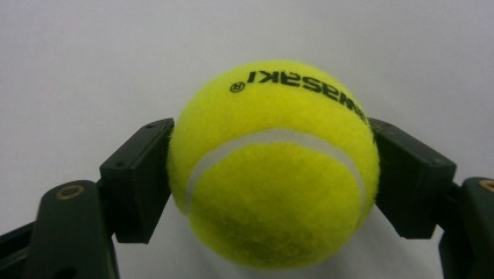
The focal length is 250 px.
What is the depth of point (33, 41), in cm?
15.0
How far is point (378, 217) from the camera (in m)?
0.11
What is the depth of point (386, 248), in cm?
10.9
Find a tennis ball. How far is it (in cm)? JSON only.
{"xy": [273, 163], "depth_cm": 6.1}
